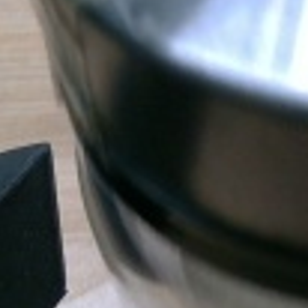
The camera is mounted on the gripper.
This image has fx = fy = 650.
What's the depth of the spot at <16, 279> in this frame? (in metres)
0.086 m
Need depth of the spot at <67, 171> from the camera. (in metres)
0.164 m
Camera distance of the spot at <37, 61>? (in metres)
0.190 m
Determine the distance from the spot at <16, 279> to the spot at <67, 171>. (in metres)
0.079 m
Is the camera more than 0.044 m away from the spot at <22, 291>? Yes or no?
yes
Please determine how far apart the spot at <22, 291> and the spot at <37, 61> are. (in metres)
0.113 m
